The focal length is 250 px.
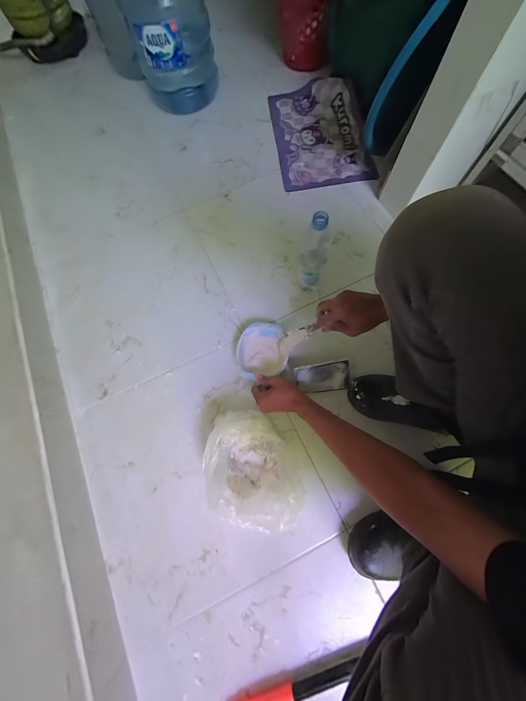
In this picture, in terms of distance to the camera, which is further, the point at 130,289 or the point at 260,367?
the point at 130,289

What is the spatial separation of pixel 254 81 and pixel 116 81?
1.854 ft

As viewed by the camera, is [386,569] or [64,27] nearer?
[386,569]

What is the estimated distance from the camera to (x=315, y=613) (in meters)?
0.491

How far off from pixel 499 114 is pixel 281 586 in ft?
3.567

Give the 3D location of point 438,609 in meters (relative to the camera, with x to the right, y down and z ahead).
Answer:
(0.165, 0.242, 0.236)

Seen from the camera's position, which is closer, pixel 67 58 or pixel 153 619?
pixel 153 619

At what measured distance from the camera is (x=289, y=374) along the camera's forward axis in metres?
0.639

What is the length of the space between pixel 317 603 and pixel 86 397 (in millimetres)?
684

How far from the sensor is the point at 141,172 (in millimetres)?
871

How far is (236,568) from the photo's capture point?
20.35 inches

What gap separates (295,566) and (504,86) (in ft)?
3.362

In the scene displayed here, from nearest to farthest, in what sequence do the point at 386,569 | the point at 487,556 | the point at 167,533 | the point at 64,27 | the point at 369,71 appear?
1. the point at 487,556
2. the point at 386,569
3. the point at 167,533
4. the point at 369,71
5. the point at 64,27

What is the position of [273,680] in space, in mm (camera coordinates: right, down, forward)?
(20, 598, 457)

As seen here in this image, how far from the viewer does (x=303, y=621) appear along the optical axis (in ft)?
1.600

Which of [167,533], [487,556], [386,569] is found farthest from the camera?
[167,533]

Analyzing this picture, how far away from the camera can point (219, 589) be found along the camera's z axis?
505 mm

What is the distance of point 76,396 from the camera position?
636 mm

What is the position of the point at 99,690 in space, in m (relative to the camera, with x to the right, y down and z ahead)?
(-0.269, 0.560, 0.415)

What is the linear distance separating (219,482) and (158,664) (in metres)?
0.347

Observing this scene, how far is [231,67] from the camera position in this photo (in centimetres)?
101.4

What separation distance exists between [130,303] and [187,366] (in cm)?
25.0

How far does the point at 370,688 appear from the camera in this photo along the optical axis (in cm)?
19.7
